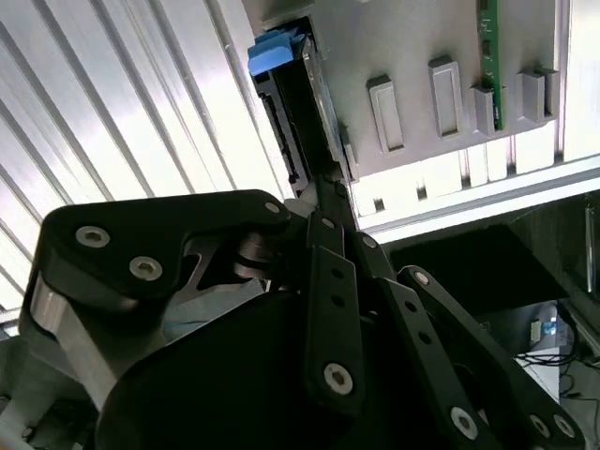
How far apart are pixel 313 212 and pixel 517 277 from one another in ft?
3.807

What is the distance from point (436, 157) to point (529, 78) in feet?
0.284

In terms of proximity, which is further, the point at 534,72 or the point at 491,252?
the point at 491,252

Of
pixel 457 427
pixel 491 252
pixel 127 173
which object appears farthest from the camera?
pixel 491 252

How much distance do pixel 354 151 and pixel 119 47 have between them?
201mm

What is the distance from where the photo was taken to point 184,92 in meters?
0.298

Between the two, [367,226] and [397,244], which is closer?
[367,226]

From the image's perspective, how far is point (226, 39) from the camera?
0.915ft

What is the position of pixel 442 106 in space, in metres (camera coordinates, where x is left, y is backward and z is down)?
(-0.110, -0.285, -0.090)

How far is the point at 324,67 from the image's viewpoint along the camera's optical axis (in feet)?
0.910

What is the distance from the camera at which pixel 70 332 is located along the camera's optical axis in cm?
7.3

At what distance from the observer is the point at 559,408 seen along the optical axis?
8.7 centimetres

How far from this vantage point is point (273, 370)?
0.229 feet

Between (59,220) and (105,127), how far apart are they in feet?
0.913

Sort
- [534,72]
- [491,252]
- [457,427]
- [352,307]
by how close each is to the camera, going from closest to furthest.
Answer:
[457,427] → [352,307] → [534,72] → [491,252]

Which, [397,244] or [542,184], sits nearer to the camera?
[542,184]

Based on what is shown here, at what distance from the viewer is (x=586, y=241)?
112.4cm

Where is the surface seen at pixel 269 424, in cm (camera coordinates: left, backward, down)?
(0.5, -6.1, 3.3)

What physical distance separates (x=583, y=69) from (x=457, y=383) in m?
0.315

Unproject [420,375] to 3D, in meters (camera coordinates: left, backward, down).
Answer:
(-0.024, -0.073, 0.030)

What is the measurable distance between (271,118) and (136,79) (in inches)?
7.76

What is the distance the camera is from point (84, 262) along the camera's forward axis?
70 millimetres

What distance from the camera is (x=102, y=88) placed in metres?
0.298
